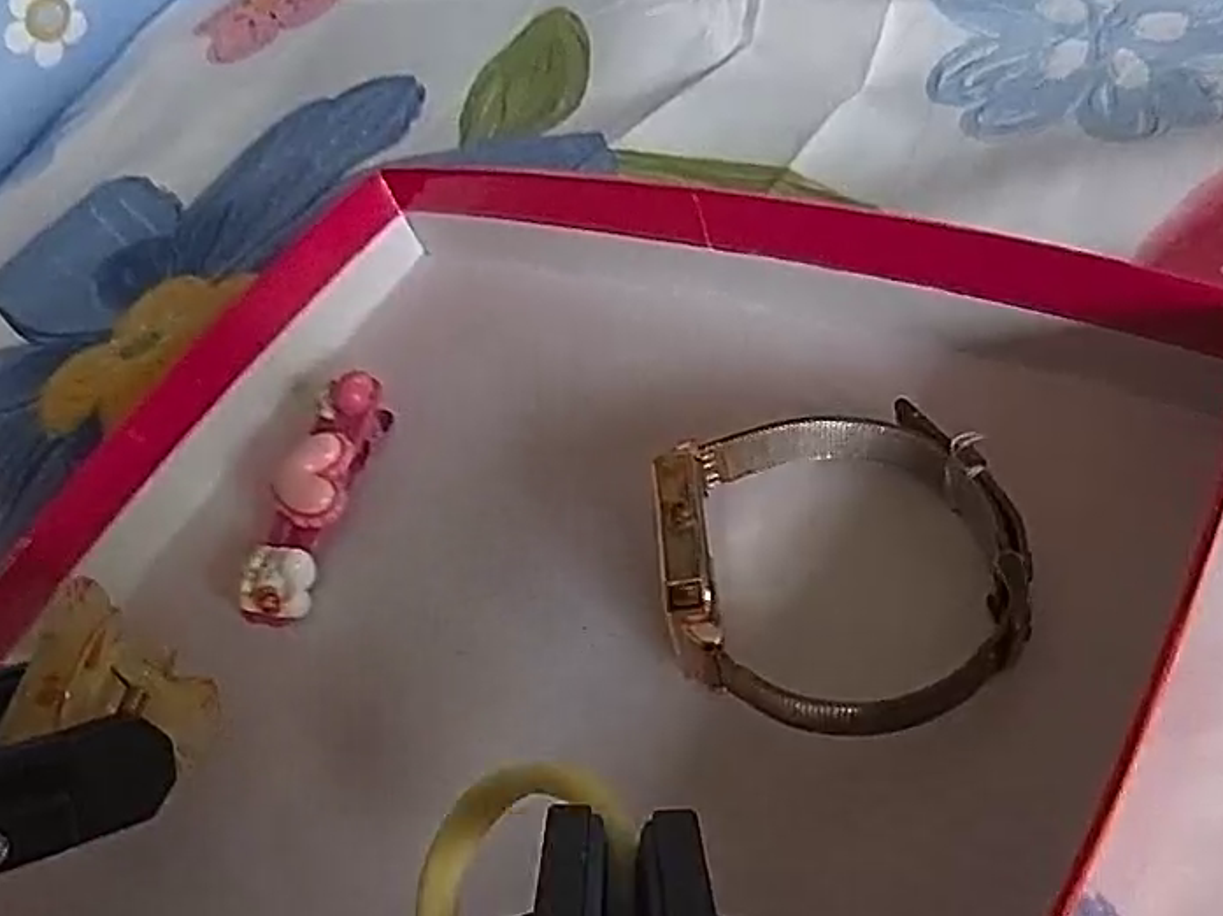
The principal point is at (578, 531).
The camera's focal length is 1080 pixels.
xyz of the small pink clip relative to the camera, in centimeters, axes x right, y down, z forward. -6.0, -1.6, 21.9
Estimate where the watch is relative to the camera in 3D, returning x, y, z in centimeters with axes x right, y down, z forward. 5.2, -2.0, 17.8
